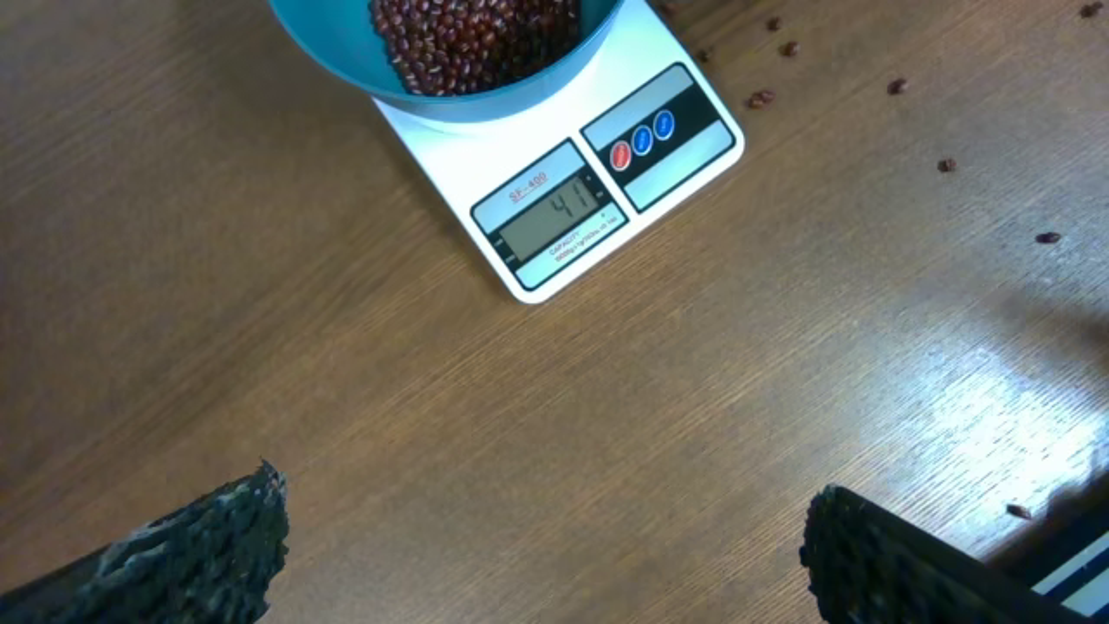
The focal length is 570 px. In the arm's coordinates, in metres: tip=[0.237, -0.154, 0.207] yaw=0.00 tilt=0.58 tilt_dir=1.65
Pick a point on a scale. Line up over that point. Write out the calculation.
Scale: at (560, 175)
Spot straight below the gripper: (573, 421)
Offset right in the picture ≈ -0.007 m
Offset up in the picture ≈ 0.132 m
Picture right, in the arm's axes = (cos(yaw), sin(yaw)) = (cos(0.00), sin(0.00)) = (1.000, 0.000)
Picture up, in the arm's axes = (-sin(yaw), cos(yaw)) = (0.000, 1.000)
Move = offset right · picture right + offset up · picture up = -0.007 · (1.000, 0.000) + 0.132 · (0.000, 1.000) = (-0.007, 0.132) m
Goal = tip + move = (0.237, -0.154) + (-0.007, 0.132) = (0.230, -0.022) m
Length of the move = √((-0.007)² + 0.132²) = 0.132 m
Lined up to begin with (within 0.02 m)? 0.132 ≥ 0.02, so no
